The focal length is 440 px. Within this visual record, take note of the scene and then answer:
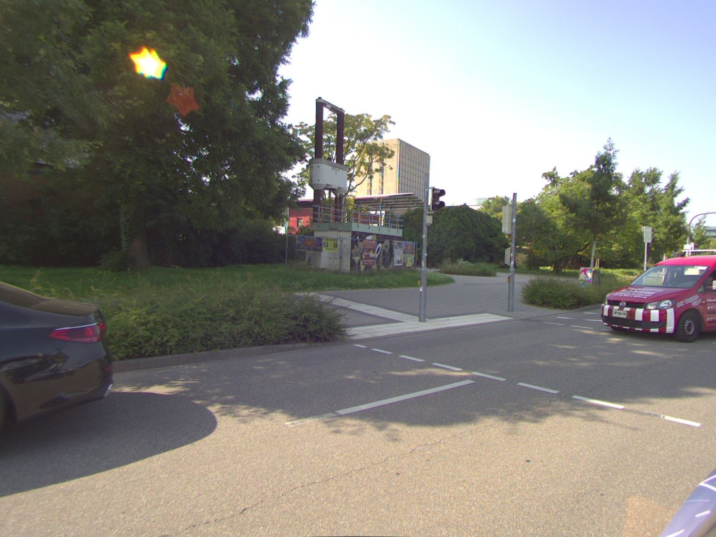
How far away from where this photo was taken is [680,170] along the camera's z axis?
25.5 meters

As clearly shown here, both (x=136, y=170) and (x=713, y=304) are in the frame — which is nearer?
(x=713, y=304)

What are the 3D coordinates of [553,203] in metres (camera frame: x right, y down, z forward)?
(15.92, -5.08, 36.06)

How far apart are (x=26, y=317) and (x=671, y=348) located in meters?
9.40

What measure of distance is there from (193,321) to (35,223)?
69.0 ft

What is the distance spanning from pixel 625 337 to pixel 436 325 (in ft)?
12.6

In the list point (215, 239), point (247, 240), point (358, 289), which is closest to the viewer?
point (358, 289)

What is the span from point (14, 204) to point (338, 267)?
53.4 feet

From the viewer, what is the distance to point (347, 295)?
14.7 meters

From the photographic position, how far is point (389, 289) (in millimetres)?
17245

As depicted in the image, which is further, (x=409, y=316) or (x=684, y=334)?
(x=409, y=316)

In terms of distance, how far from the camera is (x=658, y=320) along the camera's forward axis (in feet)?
29.4

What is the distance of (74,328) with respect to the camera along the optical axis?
367cm

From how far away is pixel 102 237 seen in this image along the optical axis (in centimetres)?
2257

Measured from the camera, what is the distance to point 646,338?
8965 mm

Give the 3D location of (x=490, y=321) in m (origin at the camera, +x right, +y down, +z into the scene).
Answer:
(3.31, 1.28, 11.13)

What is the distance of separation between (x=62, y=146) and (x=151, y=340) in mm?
2716

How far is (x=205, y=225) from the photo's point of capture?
561 inches

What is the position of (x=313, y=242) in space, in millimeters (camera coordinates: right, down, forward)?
(-2126, -1179, 21038)

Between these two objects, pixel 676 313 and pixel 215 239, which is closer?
pixel 676 313

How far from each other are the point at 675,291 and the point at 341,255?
13244 millimetres

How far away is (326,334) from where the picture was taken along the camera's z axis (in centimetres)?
803

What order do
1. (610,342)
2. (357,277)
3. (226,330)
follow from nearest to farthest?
(226,330) < (610,342) < (357,277)
